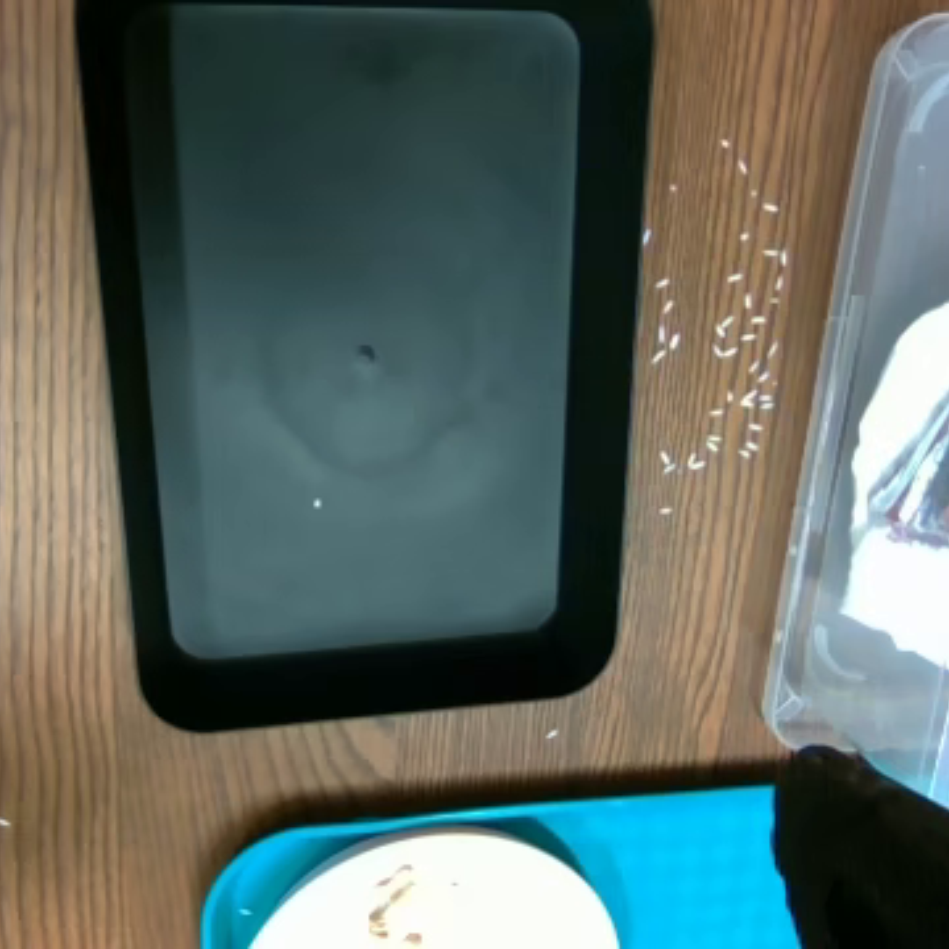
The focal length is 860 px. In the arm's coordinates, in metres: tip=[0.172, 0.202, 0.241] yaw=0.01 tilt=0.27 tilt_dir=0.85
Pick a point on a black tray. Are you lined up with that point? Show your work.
Black tray: pixel (365, 162)
Spot straight below the gripper: (255, 403)
Error right in the image ≈ 0.042 m
Error up in the image ≈ 0.090 m
Image right, in the arm's axes = (cos(yaw), sin(yaw)) = (cos(0.01), sin(0.01)) = (1.000, 0.010)
Image up, in the arm's axes = (-sin(yaw), cos(yaw)) = (-0.010, 1.000)
Move = error right × image right + error up × image up = 0.042 × (1.000, 0.010) + 0.090 × (-0.010, 1.000) = (0.041, 0.090) m
New position = tip + move = (0.172, 0.202) + (0.041, 0.090) = (0.213, 0.292) m
Length of the move = √(0.041² + 0.090²) = 0.099 m
Lined up (within 0.02 m)? 0.099 ≥ 0.02, so no
